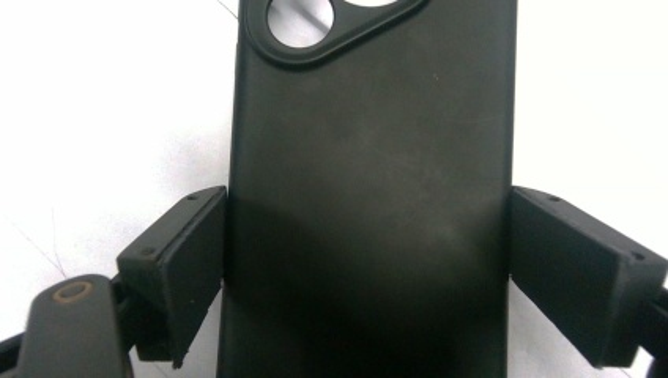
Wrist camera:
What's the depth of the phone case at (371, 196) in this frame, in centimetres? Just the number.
8.1
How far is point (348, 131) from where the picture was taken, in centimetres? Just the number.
8.2
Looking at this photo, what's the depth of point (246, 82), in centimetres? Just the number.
8.4
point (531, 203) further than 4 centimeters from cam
Yep.
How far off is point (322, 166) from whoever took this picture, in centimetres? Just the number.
8.2
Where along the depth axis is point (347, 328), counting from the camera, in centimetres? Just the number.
8.2
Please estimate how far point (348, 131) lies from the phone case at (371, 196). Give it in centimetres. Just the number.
1.6
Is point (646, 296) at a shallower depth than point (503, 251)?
Yep.
